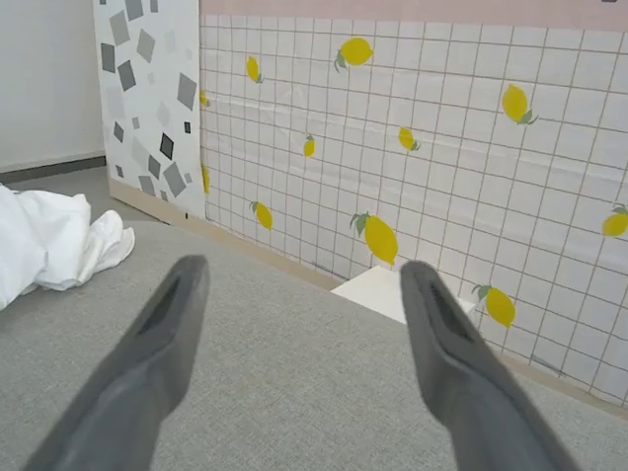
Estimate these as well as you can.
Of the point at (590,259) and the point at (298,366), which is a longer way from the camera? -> The point at (590,259)
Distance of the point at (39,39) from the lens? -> ~171 cm
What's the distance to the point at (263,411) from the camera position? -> ~31 cm
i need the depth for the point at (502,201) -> ~84 cm
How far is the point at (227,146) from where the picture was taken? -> ~124 cm
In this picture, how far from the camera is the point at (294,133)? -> ~109 cm
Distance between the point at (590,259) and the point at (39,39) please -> ~188 cm
